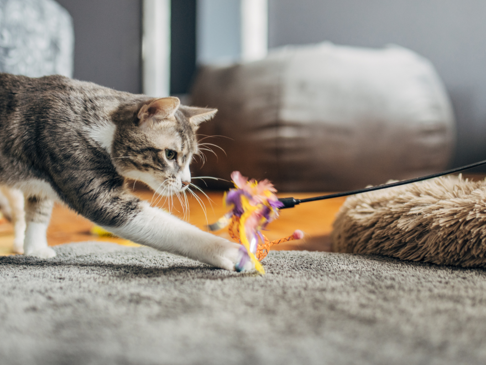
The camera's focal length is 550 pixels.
Prompt: How much deeper does the beige bean bag at <327, 117> sit in the image than the cat toy at <268, 207>?
Options: 0.96 metres | 1.60 metres | 0.57 metres
Response: 0.96 metres

Prompt: What's the camera depth reading for the cat at <63, 159>?
Options: 1.45 metres | 2.77 metres | 0.76 metres
Response: 0.76 metres

Prompt: Camera-to-spot at <447, 59> range?
Options: 2.11 metres | 1.18 metres
Response: 2.11 metres

Prompt: What's the camera depth reading for the spot at <374, 68>?
Options: 0.99 metres | 1.69 metres | 0.58 metres | 2.91 metres
Response: 1.69 metres

Prompt: Measure the cat at <63, 159> to the beige bean bag at <327, 117>, straight line.
Options: 0.67 metres | 1.56 metres | 0.44 metres | 1.02 metres
Response: 1.02 metres

Prompt: How much more distant than the spot at <96, 129> is the spot at <422, 75>?
Options: 0.93 metres | 1.59 metres
Response: 0.93 metres

